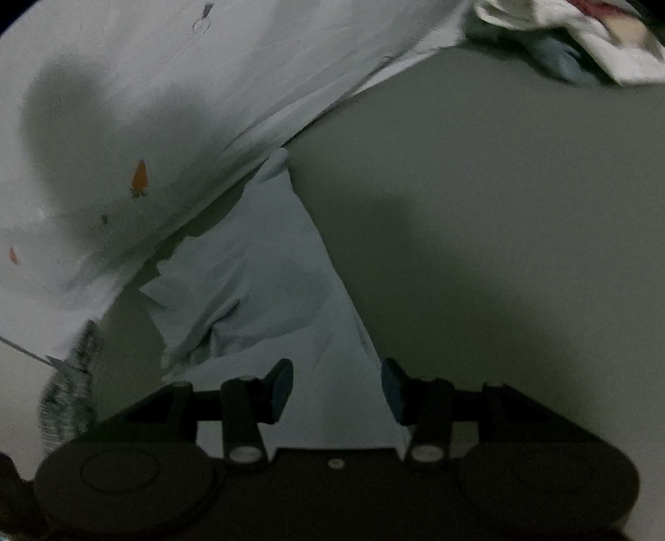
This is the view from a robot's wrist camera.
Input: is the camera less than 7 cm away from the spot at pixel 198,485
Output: yep
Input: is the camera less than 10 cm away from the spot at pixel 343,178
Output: nope
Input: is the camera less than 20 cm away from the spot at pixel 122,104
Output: nope
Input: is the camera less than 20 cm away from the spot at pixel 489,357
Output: yep
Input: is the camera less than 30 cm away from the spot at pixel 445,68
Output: nope
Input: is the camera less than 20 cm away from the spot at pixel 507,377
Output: yep
